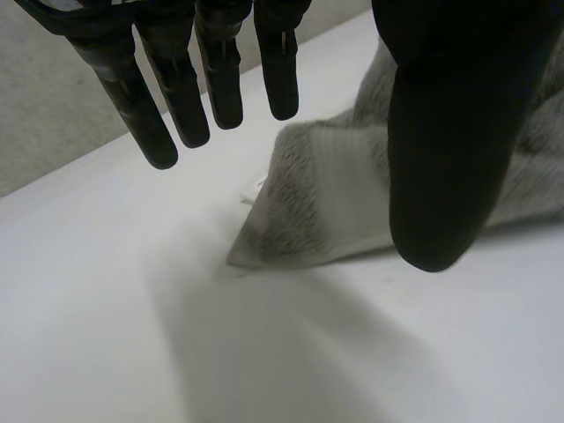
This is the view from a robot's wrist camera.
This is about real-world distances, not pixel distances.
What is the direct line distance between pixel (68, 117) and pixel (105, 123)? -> about 5.4 cm
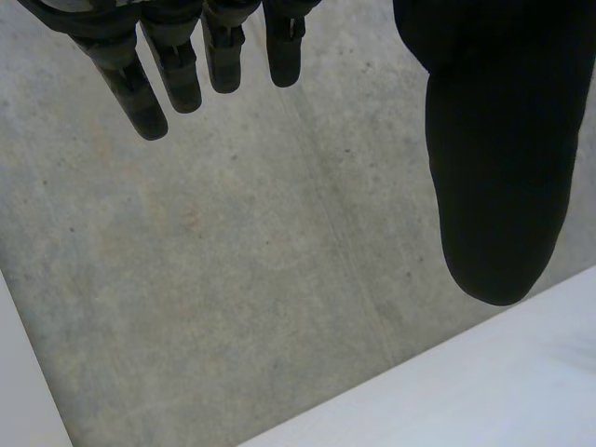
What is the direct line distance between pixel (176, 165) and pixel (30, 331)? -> about 37.6 cm
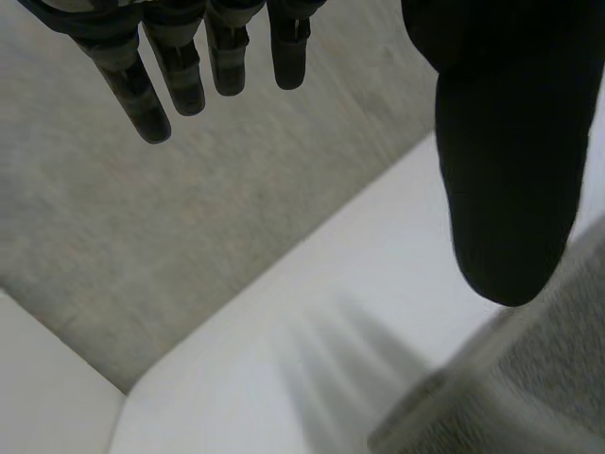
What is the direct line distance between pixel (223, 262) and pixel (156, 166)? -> about 17.5 cm
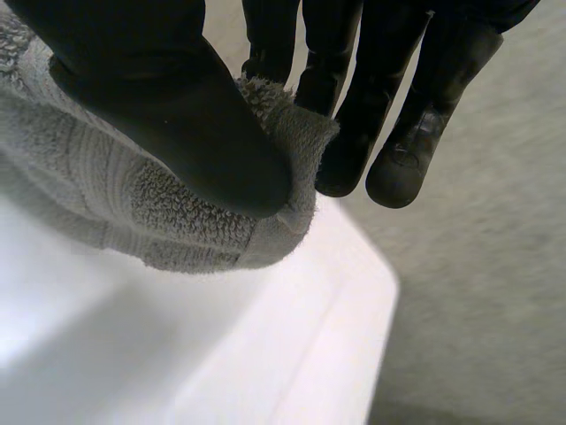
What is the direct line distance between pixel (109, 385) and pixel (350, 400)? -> about 34.0 cm
